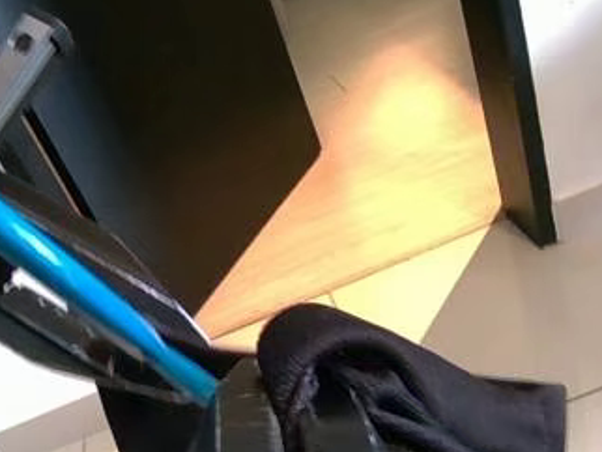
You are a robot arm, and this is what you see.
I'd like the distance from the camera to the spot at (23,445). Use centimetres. Roughly 124.2 cm.
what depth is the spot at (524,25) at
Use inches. Around 44.5 in.
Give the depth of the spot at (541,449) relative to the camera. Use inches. Around 5.4 in.
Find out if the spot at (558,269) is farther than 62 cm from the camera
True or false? true
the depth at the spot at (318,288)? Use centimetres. The camera is 135.6 cm from the spot at (318,288).
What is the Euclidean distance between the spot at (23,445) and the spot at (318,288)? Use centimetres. About 58.7 cm apart.
